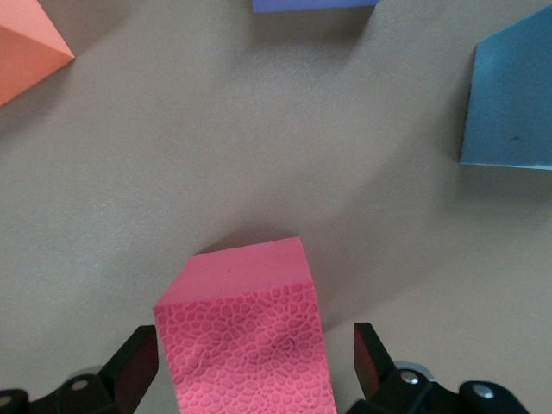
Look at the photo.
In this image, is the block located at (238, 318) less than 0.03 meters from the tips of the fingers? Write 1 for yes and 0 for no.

0

